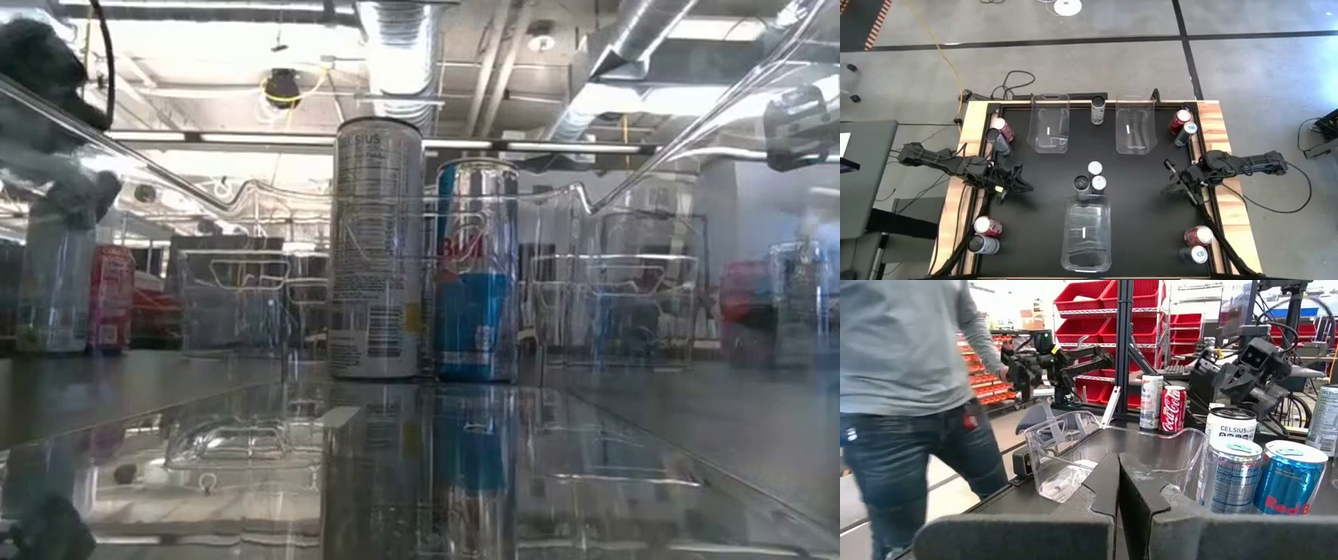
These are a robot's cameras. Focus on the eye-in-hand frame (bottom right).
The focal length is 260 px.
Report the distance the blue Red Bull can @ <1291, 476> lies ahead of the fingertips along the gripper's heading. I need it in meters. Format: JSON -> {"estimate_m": 0.117}
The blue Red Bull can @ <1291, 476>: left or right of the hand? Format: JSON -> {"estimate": "right"}
